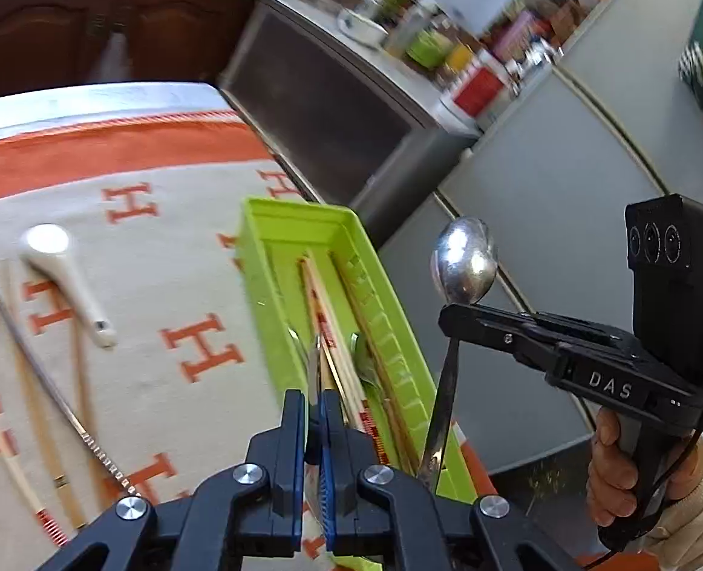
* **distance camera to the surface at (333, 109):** 72.1 centimetres.
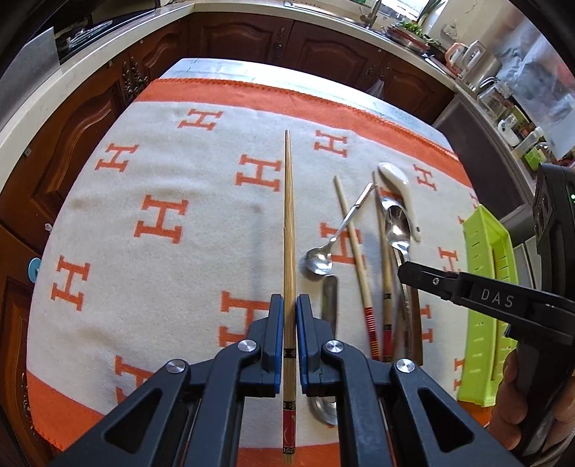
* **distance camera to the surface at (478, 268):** 23.8 centimetres.
